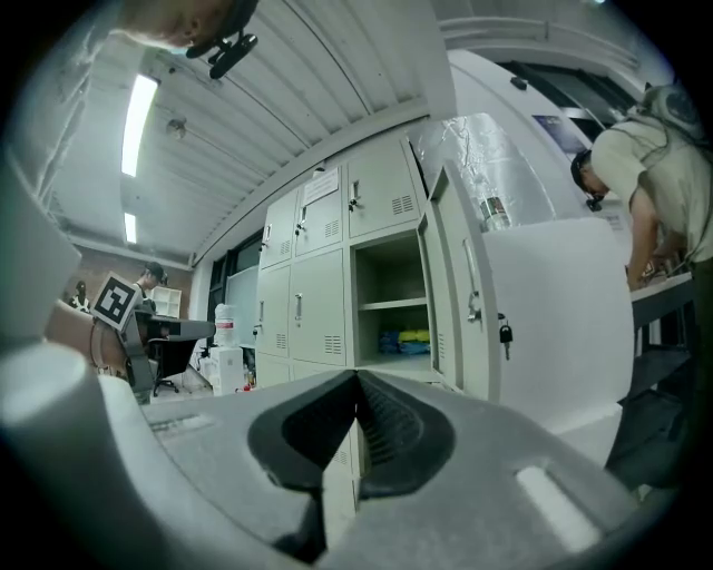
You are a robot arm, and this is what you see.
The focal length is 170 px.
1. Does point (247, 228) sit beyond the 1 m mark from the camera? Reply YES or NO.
YES.
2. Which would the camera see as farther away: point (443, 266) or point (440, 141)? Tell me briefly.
Farther: point (440, 141)
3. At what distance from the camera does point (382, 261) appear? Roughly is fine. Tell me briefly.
Depth: 0.77 m.
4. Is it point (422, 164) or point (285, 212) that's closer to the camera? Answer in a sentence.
Point (422, 164) sits closer.
